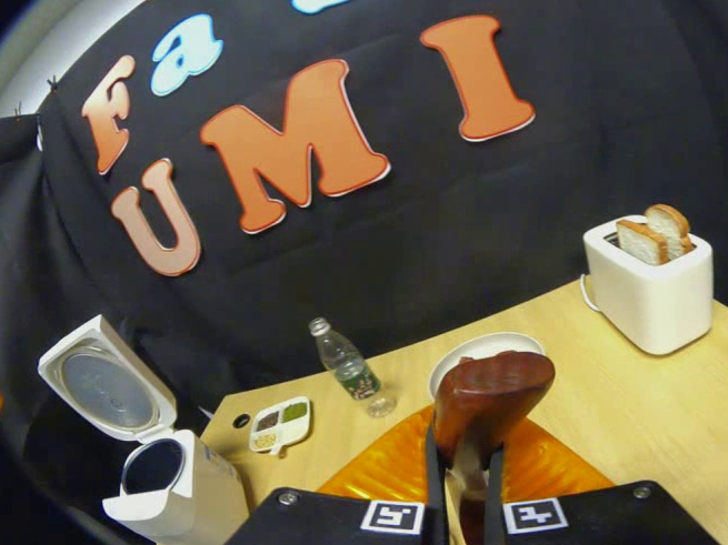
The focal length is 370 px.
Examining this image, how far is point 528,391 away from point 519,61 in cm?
74.0

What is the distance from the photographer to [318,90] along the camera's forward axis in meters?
0.642

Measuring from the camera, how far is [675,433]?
0.250m

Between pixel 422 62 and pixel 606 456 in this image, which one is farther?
pixel 422 62

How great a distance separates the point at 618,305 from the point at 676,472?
309mm

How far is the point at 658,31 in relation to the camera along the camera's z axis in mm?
413

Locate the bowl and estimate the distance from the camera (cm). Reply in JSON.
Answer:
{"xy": [470, 347], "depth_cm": 62.4}

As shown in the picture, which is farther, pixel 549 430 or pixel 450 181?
pixel 450 181

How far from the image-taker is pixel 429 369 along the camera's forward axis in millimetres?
663

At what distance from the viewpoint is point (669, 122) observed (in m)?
0.506

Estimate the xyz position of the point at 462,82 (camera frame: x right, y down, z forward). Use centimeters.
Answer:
(17.2, -42.3, 58.7)

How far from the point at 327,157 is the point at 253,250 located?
30.3cm

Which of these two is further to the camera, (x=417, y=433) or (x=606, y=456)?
(x=606, y=456)

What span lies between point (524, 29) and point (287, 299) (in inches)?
34.55

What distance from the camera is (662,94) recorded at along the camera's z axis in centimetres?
48.4

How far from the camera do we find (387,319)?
2.755 ft

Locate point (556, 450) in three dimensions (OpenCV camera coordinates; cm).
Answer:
(5.6, 6.7, 8.9)

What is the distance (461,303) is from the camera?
0.787m
